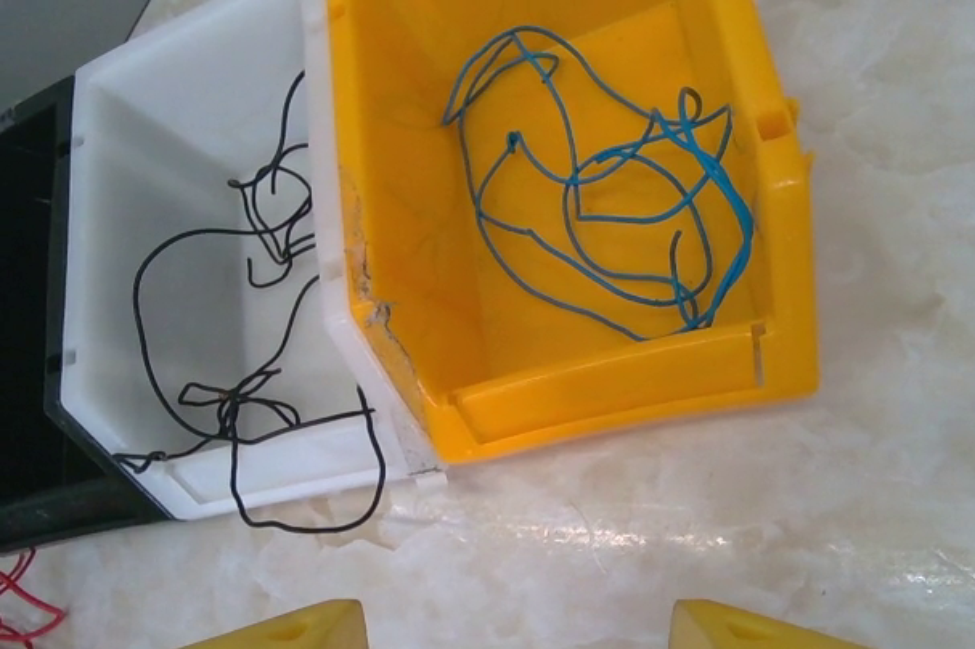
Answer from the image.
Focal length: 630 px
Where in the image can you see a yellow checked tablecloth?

This image doesn't seem to have a yellow checked tablecloth in it.

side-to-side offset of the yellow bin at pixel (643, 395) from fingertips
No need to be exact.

Right: 4 centimeters.

